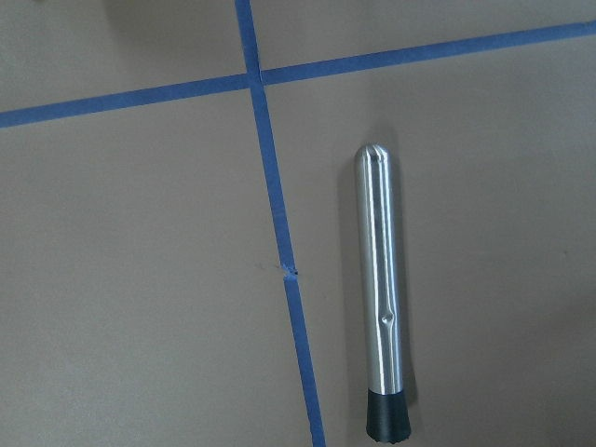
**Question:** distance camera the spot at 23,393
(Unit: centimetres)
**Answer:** Around 31.0 cm.

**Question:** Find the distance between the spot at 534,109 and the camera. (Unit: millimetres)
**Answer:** Around 308 mm.

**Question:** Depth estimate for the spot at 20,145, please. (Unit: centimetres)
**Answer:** Around 28.7 cm.

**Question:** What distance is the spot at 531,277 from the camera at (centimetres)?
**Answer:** Around 32.5 cm.

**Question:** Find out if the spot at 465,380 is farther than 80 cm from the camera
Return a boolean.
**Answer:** False

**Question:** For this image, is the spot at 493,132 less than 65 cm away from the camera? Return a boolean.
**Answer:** True

